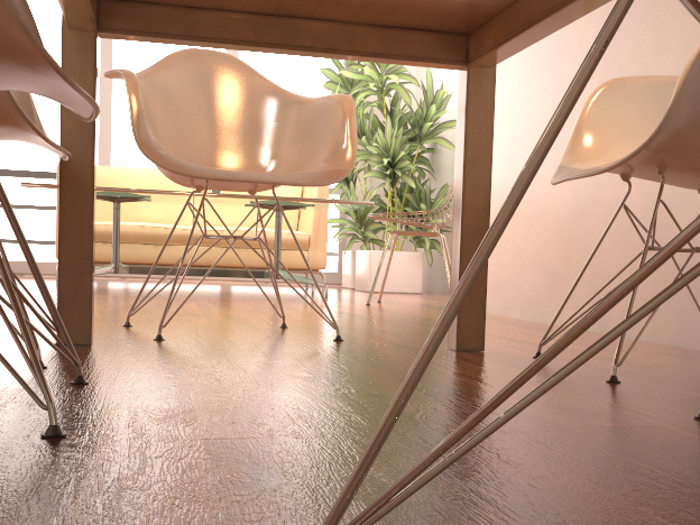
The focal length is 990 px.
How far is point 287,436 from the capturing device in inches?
46.7

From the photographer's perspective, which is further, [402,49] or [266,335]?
[266,335]

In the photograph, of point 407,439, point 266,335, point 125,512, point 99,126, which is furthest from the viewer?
point 99,126

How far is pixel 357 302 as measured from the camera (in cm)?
537

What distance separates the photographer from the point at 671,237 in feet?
9.69

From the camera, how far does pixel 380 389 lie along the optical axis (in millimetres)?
1662

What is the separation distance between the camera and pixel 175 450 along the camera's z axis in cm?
108

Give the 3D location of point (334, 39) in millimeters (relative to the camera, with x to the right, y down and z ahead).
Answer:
(-34, -529, 2405)

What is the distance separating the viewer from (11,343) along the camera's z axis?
2280 millimetres

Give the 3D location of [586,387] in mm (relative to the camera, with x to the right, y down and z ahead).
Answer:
(433, 229, 1786)

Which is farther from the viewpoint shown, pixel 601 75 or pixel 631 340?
pixel 601 75

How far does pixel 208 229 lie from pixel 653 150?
504 cm

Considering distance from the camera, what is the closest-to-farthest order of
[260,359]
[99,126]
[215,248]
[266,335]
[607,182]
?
[260,359] < [266,335] < [607,182] < [215,248] < [99,126]

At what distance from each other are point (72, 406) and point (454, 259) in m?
1.32

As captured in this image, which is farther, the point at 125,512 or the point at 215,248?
the point at 215,248

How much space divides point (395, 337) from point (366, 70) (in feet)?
14.5

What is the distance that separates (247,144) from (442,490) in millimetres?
2279

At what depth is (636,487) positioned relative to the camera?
0.96 meters

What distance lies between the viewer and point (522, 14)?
2.10 m

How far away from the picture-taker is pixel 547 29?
206 centimetres

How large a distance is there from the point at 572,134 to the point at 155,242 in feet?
15.2

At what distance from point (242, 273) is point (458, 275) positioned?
3.57 m

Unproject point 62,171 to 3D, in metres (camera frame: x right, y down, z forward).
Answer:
(-0.65, -0.20, 2.29)
